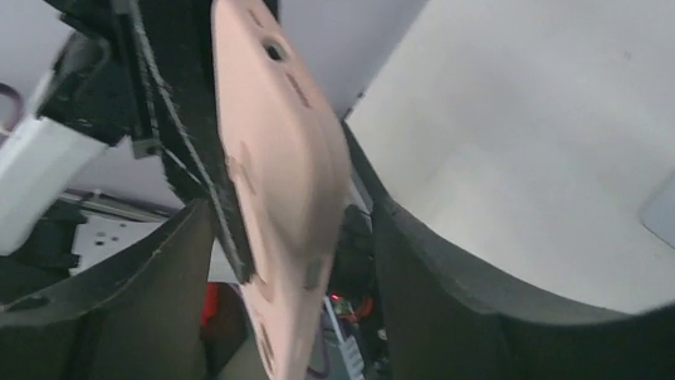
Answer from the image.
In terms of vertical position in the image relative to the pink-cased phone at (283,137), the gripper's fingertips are further down.
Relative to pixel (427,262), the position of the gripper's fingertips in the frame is higher.
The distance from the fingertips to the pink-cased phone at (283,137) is 3.2 centimeters.
